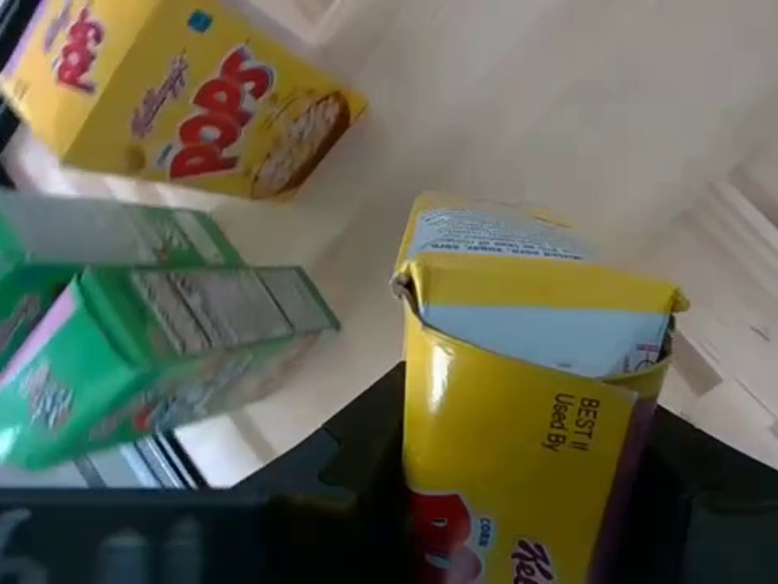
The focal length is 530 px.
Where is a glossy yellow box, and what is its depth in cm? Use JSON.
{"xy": [164, 96], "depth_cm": 17.5}
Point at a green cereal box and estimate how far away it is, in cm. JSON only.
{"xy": [161, 346], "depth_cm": 17.1}
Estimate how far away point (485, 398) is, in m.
0.061
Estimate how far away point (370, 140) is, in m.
0.263
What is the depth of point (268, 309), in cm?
22.9
